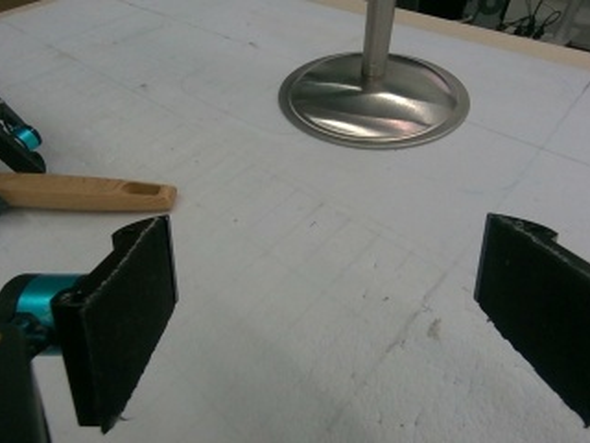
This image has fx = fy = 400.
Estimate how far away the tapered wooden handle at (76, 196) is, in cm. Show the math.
Actual span ≈ 2.0 cm
Edges: (76, 210), (78, 177)
Apparent span = √((78 − 76)² + (210 − 177)²) = 33 px
Depth = focal length × actual span ÷ apparent span = 400 × 2.0 ÷ 33 = 24.2 cm
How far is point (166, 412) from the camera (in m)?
0.160
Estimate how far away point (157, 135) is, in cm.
29.8
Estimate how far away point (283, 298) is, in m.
0.195
